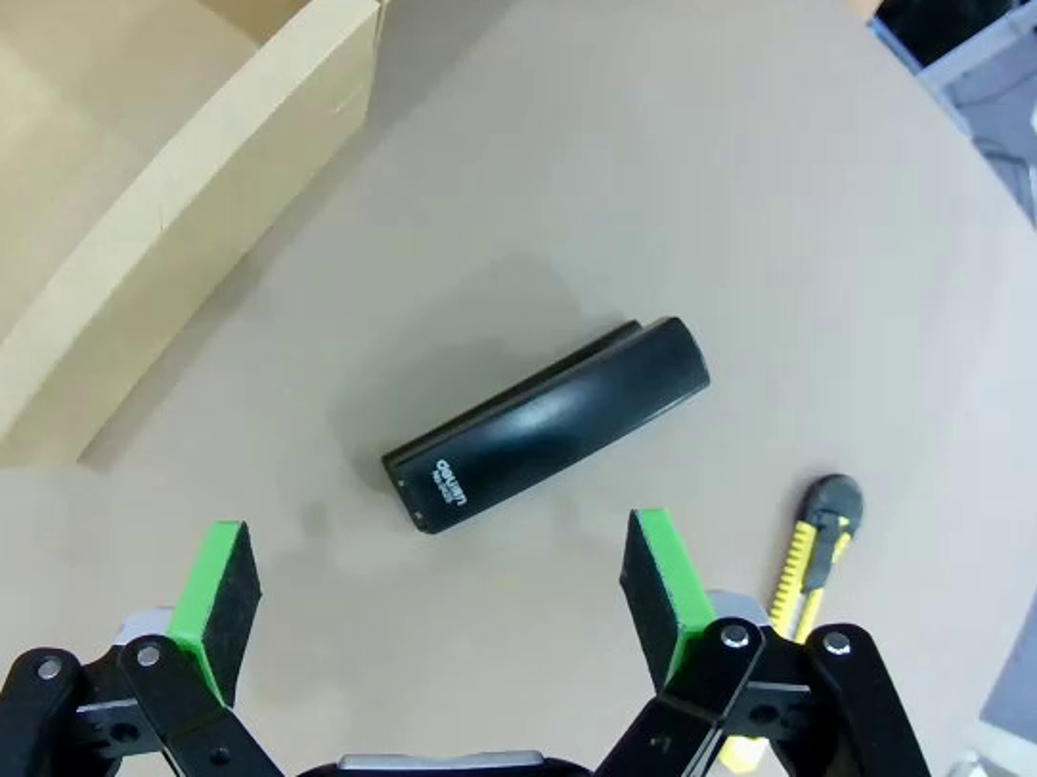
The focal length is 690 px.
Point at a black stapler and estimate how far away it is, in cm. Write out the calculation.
Pixel: (551, 427)
Endpoints: (401, 501), (695, 341)
Apparent size = sqrt((695 - 401)^2 + (501 - 341)^2) = 335 px
Actual size ≈ 11.4 cm
Depth = focal length * actual size / apparent size = 690 * 11.4 / 335 = 23.5 cm
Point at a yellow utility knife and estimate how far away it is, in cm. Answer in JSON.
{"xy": [810, 548], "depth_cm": 27.0}
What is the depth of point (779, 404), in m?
0.29
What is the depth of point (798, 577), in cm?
26.8
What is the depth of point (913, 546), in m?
0.29
